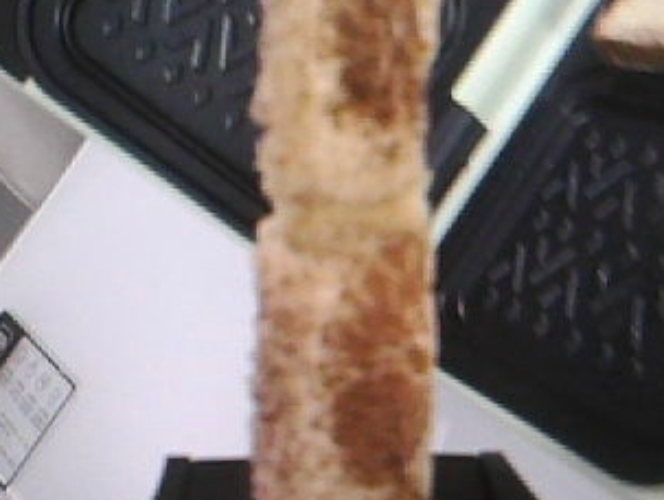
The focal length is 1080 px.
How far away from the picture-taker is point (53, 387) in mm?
630

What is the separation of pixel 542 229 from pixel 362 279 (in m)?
0.297

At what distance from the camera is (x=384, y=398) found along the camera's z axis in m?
0.094

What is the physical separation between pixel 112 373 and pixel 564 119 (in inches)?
12.14

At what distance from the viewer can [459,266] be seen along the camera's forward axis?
0.394 m

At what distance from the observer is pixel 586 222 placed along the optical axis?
14.58 inches

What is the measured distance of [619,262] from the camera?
0.353m

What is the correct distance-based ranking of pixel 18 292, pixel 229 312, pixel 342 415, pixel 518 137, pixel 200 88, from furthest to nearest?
pixel 18 292, pixel 229 312, pixel 518 137, pixel 200 88, pixel 342 415

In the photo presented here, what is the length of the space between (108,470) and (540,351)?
0.286 m

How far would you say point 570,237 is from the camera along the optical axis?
37.1cm

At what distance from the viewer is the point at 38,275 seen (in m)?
0.708

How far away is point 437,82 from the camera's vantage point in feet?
1.348

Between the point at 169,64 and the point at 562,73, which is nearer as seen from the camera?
the point at 169,64

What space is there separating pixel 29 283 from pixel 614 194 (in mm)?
452

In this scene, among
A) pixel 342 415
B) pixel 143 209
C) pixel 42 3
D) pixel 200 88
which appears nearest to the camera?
pixel 342 415

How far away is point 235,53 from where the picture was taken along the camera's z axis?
0.368m

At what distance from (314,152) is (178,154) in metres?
0.276

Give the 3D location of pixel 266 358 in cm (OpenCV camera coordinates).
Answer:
(-0.6, 1.0, 9.8)

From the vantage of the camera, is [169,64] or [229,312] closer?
[169,64]

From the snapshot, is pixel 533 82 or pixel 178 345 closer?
pixel 533 82

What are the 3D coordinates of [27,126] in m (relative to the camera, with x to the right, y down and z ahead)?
(-0.213, -0.086, 0.751)

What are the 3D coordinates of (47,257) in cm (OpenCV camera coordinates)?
(-18.9, 0.5, 71.2)

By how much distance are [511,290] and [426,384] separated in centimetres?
28.2
